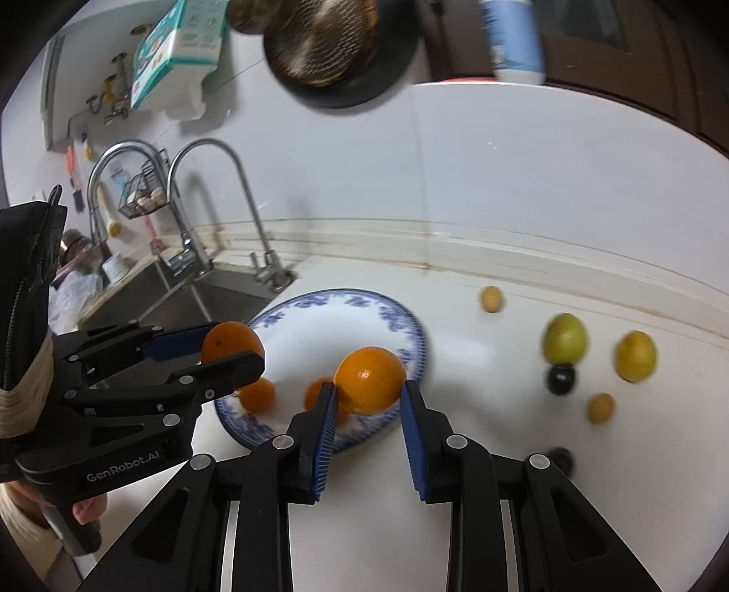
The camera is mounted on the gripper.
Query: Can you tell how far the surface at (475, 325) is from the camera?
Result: approx. 28.1 cm
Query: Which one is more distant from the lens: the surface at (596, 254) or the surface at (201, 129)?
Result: the surface at (201, 129)
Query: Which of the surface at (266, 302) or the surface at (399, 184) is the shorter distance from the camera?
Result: the surface at (399, 184)
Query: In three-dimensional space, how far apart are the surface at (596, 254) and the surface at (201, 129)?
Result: approx. 71.5 cm
